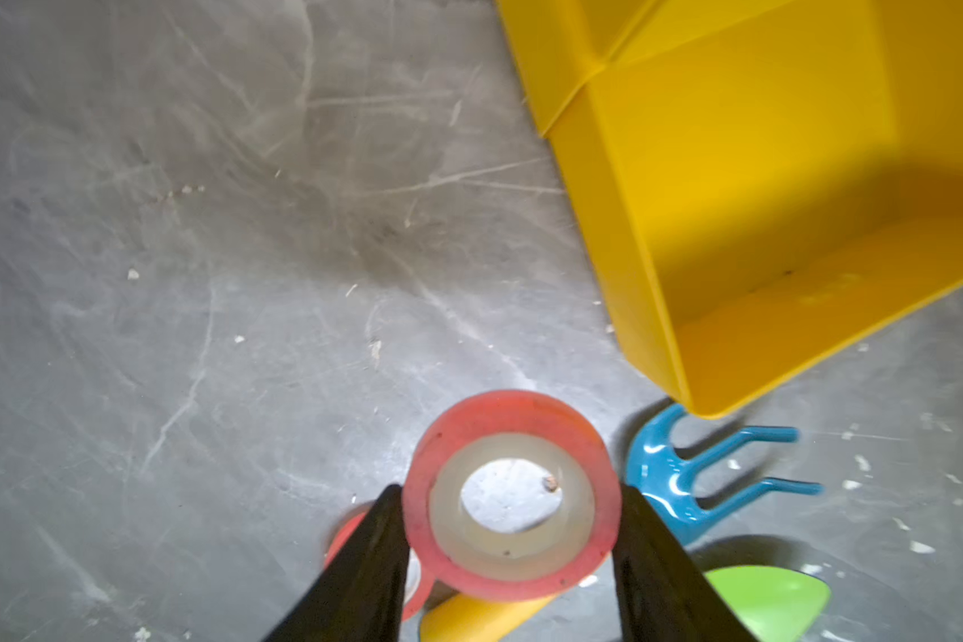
Operator: Compared to 2.1cm, is the red tape roll at (503, 567) wider? Return JSON.
Robot: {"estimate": true}
Operator: How far does the camera sit from the red tape roll at (503, 567) in cm? Return JSON.
Robot: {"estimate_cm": 9.2}
